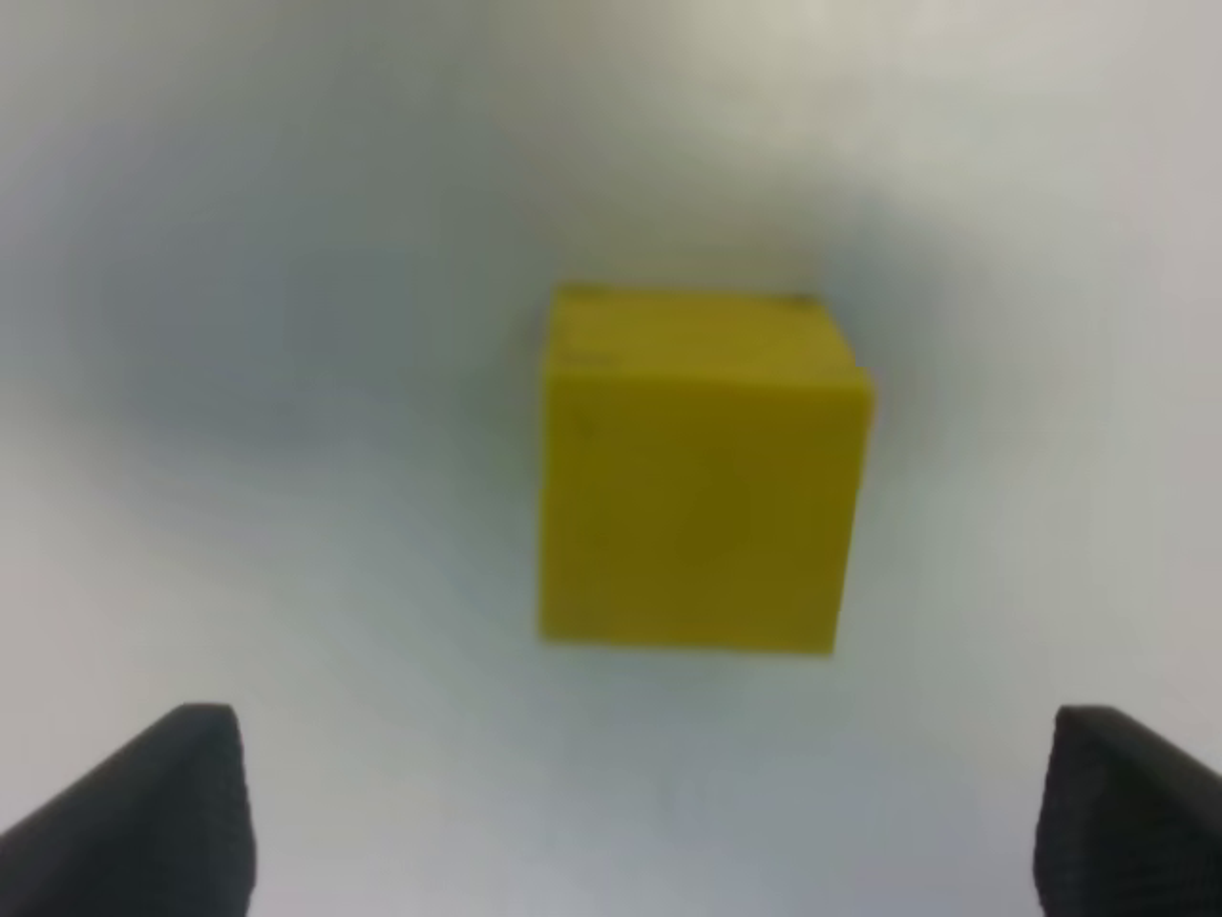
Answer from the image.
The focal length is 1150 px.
(1) Let me know whether the yellow block exceeds 0.02 m in width.
a) No b) Yes
Solution: b
(2) What's the camera's distance to the yellow block?
a) 0.22 m b) 0.14 m
Solution: b
